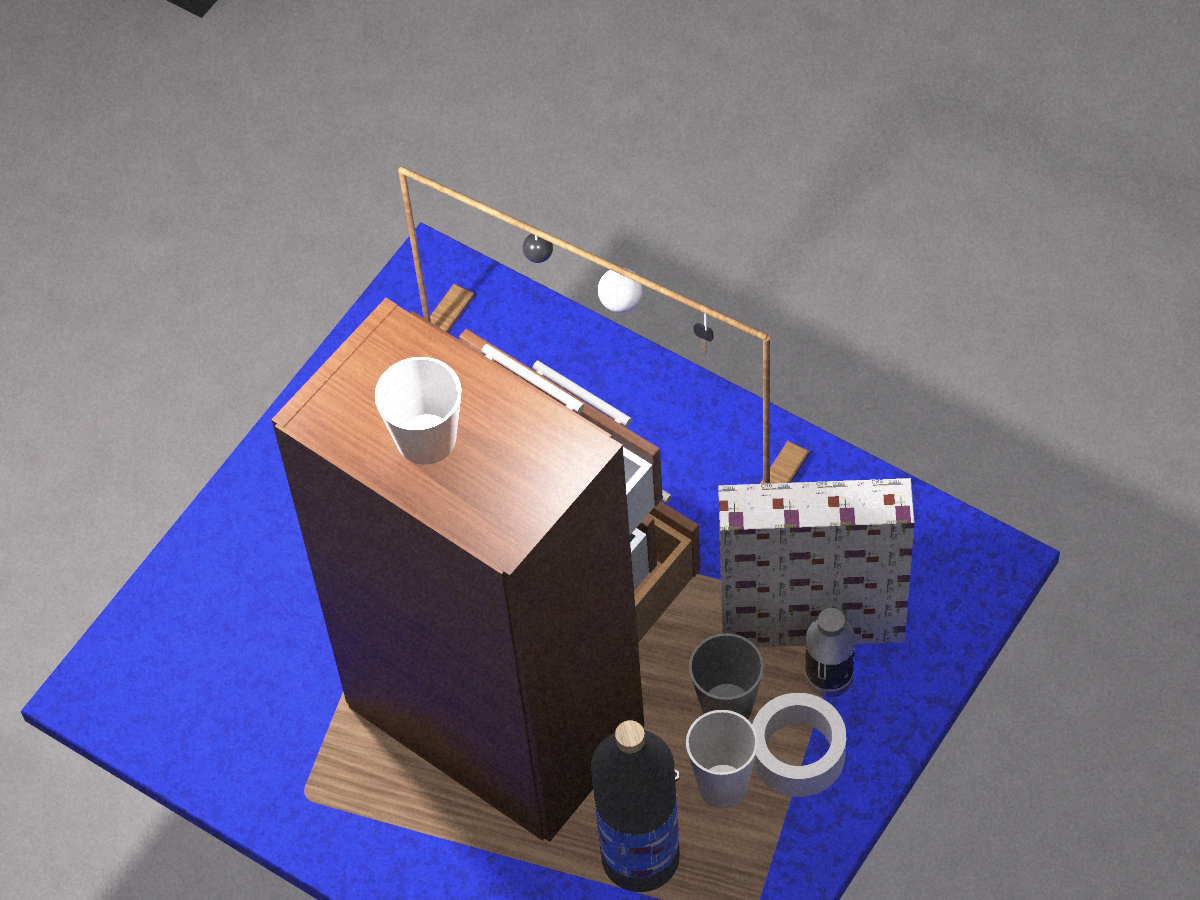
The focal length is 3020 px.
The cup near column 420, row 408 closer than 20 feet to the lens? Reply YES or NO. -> YES
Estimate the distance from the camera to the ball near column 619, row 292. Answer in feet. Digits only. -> 11.1
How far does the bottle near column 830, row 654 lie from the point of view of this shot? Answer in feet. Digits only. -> 11.1
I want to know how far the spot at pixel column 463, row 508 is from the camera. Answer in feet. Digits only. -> 9.5
